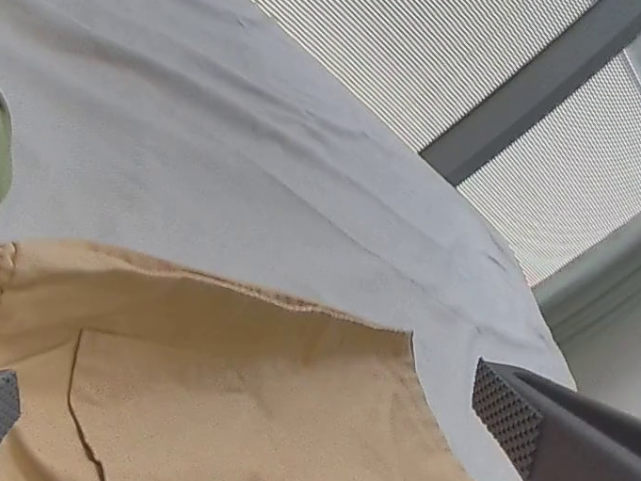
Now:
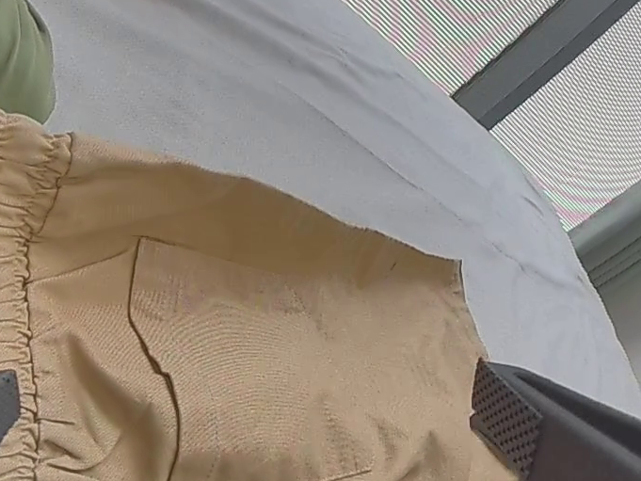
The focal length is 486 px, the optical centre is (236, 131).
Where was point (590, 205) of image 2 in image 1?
[557, 259]
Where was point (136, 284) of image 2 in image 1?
[77, 372]
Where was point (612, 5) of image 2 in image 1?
[580, 67]
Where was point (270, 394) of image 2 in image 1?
[200, 479]
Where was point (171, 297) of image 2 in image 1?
[111, 383]
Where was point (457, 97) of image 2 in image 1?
[427, 153]
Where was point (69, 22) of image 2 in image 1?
[32, 94]
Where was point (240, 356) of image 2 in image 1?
[175, 440]
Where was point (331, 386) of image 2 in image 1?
[265, 467]
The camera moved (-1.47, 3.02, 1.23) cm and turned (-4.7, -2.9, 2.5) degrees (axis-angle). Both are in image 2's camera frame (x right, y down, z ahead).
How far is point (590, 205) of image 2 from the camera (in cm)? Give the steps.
Same point in image 1: (557, 259)
Lens distortion: too large to triangulate
Depth by eye ≈ 156.4 cm
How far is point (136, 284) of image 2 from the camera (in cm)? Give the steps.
Same point in image 1: (77, 372)
Lens distortion: too large to triangulate
Depth by eye ≈ 20.2 cm
